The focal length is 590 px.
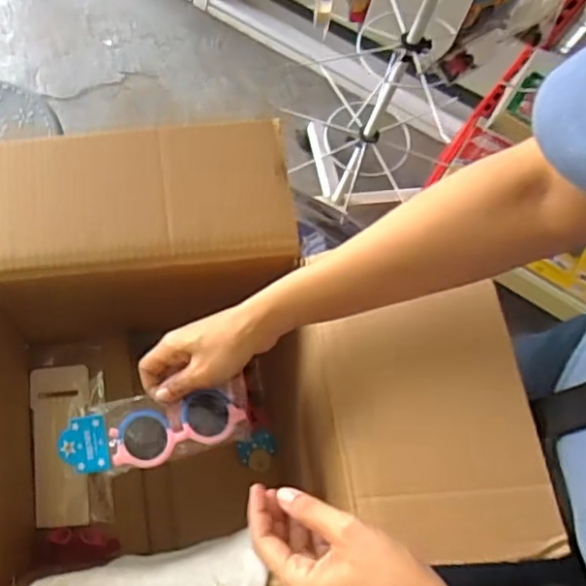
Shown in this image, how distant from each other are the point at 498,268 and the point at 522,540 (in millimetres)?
208

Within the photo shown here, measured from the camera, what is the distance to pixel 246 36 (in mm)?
1728

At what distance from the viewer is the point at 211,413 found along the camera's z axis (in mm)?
557

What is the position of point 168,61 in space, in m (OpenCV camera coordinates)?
(-0.359, -0.649, 1.630)

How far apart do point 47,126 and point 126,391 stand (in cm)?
48.8

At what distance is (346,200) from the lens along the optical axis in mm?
1419

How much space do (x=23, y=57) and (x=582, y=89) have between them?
62.78 inches

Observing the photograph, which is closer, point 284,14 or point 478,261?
point 478,261

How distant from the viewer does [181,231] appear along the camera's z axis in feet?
1.865

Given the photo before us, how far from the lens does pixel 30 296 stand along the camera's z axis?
560 mm

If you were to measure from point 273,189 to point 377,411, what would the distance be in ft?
0.748

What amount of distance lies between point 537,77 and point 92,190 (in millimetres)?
997

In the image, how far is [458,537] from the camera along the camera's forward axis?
508 millimetres

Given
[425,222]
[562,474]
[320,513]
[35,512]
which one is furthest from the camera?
[35,512]

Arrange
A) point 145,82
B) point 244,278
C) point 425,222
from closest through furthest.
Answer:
point 425,222, point 244,278, point 145,82

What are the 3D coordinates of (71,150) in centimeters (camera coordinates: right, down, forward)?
(-22.1, -14.3, 55.5)

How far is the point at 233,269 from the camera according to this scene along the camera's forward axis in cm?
59.2

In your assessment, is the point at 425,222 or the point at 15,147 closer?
the point at 425,222

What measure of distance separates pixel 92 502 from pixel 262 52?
139.6 cm

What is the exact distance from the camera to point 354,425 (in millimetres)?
545

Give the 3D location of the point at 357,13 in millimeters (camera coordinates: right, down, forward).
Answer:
(78, -396, 893)

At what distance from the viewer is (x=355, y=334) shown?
555 mm

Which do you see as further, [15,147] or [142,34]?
[142,34]
